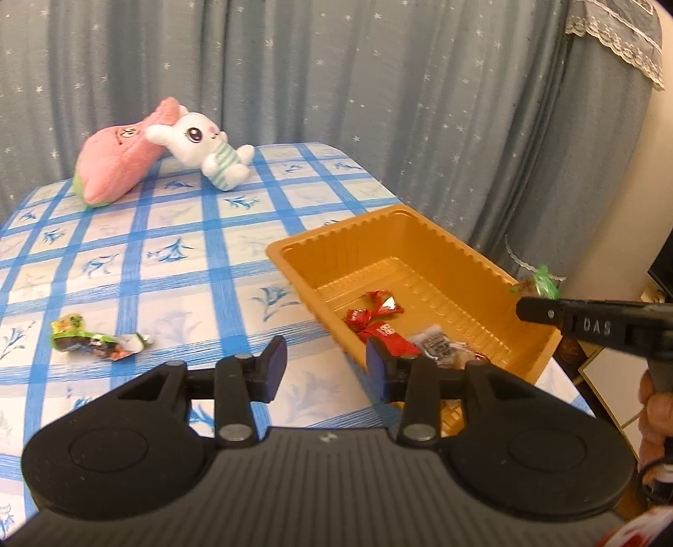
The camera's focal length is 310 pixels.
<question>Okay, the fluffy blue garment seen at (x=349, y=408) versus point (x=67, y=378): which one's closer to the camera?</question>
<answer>No fluffy blue garment visible</answer>
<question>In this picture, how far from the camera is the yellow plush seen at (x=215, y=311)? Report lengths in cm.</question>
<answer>No yellow plush visible</answer>
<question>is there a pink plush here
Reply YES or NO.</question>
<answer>YES</answer>
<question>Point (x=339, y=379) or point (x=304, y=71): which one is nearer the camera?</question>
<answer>point (x=339, y=379)</answer>
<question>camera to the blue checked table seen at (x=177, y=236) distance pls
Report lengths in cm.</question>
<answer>41.6</answer>
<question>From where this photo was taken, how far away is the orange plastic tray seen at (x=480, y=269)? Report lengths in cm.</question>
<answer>34.0</answer>
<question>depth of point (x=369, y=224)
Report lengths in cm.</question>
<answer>38.8</answer>
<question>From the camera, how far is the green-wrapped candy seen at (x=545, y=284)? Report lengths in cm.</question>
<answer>20.4</answer>
